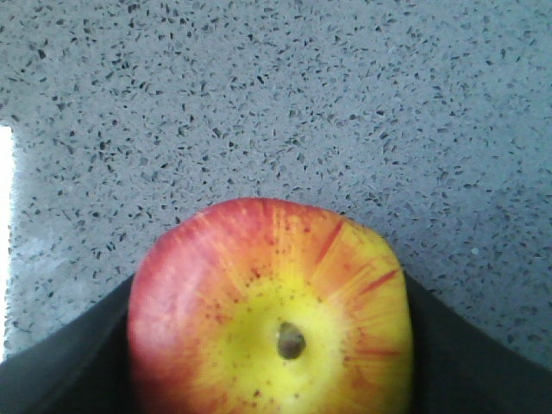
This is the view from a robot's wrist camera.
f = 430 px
Point (216, 133) — depth in centimeters?

15.6cm

What's the depth of point (350, 198) in this frame in centimeters?

15.6cm

How far is point (341, 182) from me, looking through this camera in centimeters?

15.7cm

What's the range from the camera to point (113, 345) in centimeters?

8.1cm

Tell me how far into the scene point (226, 337) sits, measured from the camera. Measure in centimeters.

8.8cm

Find the distance between point (9, 42) and the camera. Measure in centimeters.

15.5cm

I want to know how far point (350, 198) is from point (470, 111). Measure in centimeters.

5.9cm

